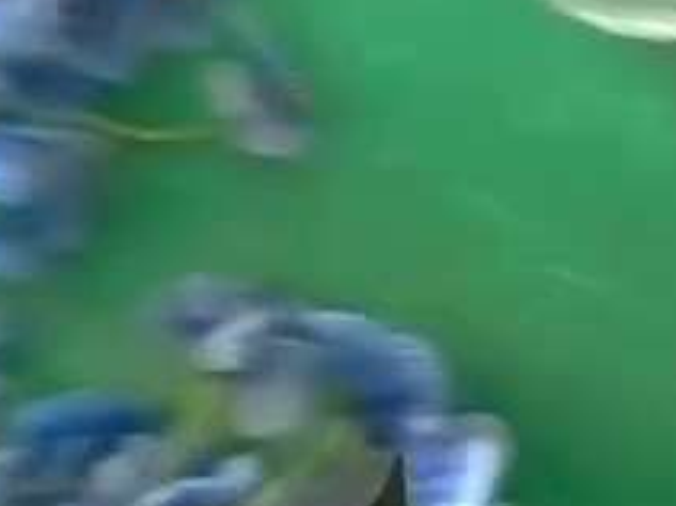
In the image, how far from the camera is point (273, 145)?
268mm

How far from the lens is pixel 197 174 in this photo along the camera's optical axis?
0.899 ft

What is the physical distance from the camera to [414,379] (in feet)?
0.650

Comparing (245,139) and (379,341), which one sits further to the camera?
(245,139)

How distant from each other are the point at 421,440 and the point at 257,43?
123 millimetres

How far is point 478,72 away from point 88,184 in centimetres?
10.1

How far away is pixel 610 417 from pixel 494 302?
38mm

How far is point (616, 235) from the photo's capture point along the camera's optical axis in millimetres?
237

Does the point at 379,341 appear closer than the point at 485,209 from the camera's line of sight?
Yes

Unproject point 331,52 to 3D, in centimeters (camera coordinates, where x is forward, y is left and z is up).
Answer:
(26.8, 0.0, 4.9)

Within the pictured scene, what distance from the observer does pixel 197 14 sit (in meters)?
0.272

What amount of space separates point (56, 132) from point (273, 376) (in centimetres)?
8.6

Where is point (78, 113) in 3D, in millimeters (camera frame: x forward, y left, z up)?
(263, 58, 32)

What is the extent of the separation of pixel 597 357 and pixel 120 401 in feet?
0.381

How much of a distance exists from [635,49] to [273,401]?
4.62 inches

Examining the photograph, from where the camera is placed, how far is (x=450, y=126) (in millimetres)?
255

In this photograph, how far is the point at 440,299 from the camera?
0.248 m

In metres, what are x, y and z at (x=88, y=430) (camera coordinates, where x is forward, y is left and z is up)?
(0.264, 0.058, -0.043)

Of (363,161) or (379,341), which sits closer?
(379,341)

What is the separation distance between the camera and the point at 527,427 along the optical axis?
235 mm

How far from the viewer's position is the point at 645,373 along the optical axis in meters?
0.229
